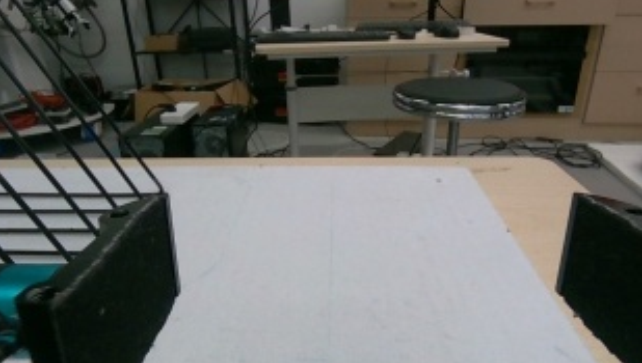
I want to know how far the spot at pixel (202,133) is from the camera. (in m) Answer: 1.734 m
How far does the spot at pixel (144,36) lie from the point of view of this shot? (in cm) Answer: 321.9 cm
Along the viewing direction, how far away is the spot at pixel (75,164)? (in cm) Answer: 48.3 cm
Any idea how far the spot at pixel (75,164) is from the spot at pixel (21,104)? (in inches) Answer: 102.9 in
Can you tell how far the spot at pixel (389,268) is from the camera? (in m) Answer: 0.278 m
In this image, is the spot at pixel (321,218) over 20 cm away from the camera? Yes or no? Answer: yes
